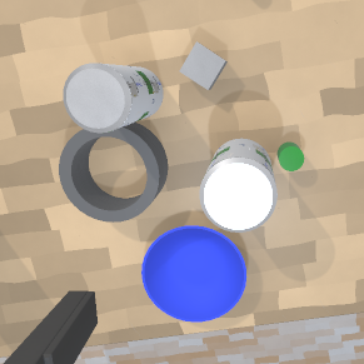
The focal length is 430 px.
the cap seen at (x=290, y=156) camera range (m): 0.435
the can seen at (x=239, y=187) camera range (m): 0.358
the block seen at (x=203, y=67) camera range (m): 0.427
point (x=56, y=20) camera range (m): 0.473
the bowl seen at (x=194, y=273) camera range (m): 0.511
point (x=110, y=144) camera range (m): 0.495
